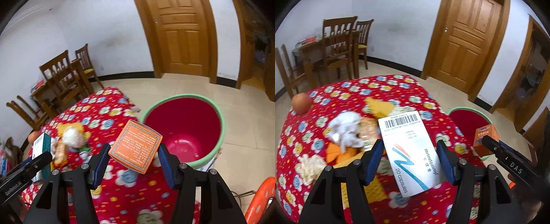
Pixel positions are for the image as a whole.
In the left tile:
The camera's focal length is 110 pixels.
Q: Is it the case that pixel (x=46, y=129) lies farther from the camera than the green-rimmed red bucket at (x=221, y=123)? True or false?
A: true
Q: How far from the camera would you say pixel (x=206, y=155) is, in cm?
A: about 18.1 cm
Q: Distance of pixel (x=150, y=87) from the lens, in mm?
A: about 1472 mm
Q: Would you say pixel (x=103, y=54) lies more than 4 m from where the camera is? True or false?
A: false
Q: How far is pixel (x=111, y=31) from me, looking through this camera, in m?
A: about 1.280 m
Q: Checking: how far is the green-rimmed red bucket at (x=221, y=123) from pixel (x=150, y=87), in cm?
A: about 134.7 cm
